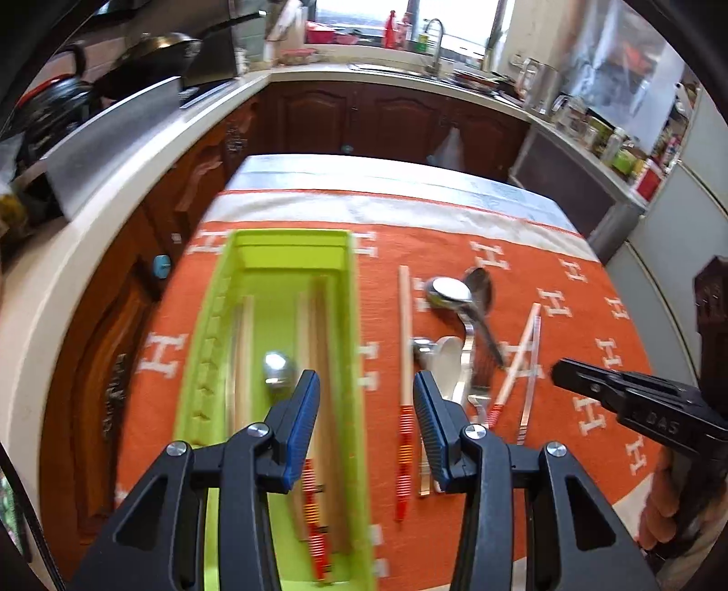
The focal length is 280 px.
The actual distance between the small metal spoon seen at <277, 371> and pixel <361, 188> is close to 0.30 meters.
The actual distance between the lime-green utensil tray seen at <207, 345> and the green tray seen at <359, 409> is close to 0.12 meters.
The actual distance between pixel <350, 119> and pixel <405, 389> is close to 1.05 meters.
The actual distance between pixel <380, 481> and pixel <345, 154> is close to 1.14 meters.
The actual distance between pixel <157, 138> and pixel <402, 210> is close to 0.40 meters.
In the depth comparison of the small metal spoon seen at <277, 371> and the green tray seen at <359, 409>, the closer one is the green tray.
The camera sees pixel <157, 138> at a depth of 0.29 meters.
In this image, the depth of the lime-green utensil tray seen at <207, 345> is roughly 0.19 meters.
